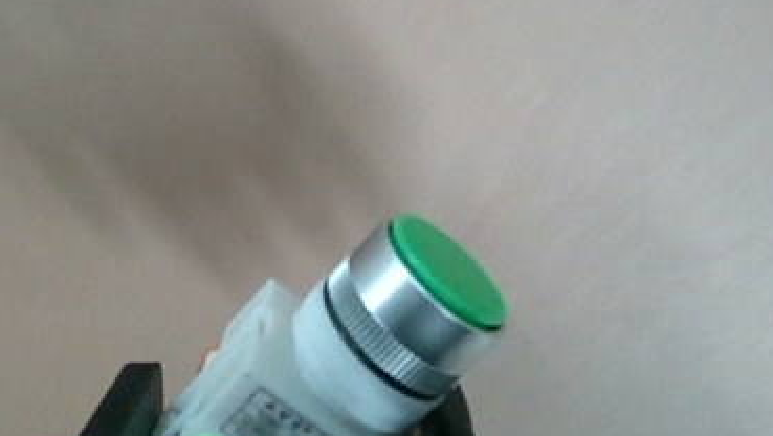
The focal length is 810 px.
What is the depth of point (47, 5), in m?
0.202
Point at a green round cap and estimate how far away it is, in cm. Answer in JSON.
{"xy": [432, 256], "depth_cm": 12.9}
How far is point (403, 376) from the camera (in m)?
0.123
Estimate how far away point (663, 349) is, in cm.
21.6
